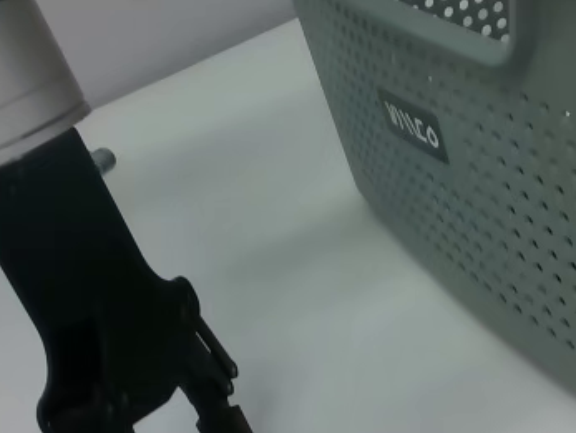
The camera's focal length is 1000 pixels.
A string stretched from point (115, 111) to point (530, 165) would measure 53.5 centimetres.
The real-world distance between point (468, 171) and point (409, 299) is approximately 12.6 centimetres.
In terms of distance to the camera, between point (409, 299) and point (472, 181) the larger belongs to point (409, 299).
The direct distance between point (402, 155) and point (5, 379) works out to 25.3 centimetres.
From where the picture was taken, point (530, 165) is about 32.9 centimetres away.
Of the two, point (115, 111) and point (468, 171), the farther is point (115, 111).
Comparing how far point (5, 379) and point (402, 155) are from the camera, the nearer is point (402, 155).
